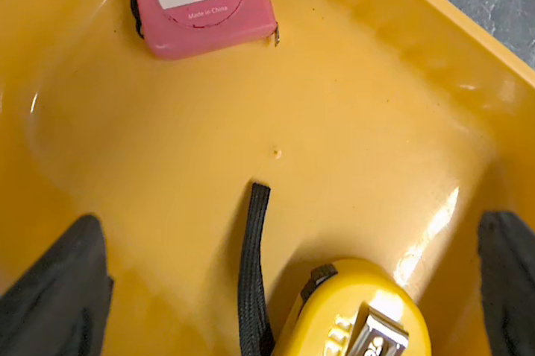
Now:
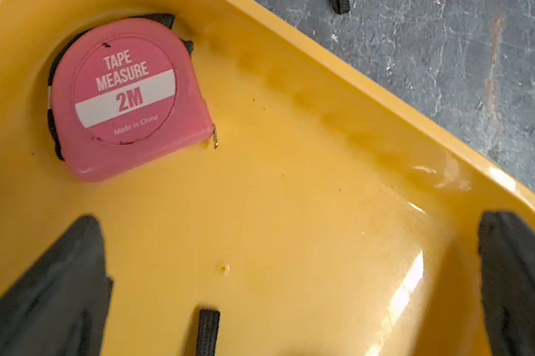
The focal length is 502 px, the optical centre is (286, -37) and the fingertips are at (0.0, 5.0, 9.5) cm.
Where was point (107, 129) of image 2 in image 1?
[182, 12]
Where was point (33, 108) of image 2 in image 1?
out of view
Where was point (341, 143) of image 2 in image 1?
[393, 57]
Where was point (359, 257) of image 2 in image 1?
[402, 161]
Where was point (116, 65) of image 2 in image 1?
out of view
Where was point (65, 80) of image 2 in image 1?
out of view
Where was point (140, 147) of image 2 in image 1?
[211, 32]
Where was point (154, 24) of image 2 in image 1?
out of view
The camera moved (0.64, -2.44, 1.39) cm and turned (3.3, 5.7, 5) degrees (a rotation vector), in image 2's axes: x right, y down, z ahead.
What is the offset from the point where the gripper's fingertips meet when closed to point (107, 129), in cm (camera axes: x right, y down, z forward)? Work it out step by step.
Same point in image 1: (182, 12)
Lens distortion: small, but non-square pixels can throw off triangulation
Depth ≈ 20.2 cm
Right of the camera ≈ -7.3 cm
Down from the camera ≈ 6.3 cm
From the fingertips = (right, down, depth) − fingertips = (-7.3, 6.3, 20.2) − (0.0, 5.0, 9.5) = (-7.3, 1.3, 10.7) cm
Between the fingers? no
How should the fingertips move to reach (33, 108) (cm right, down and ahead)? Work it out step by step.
Same point in image 1: out of view, so can't triangulate
Depth ≈ 21.6 cm
Right of the camera ≈ -11.0 cm
Down from the camera ≈ 5.9 cm
From the fingertips = (right, down, depth) − fingertips = (-11.0, 5.9, 21.6) − (0.0, 5.0, 9.5) = (-11.0, 0.9, 12.1) cm
Between the fingers? no
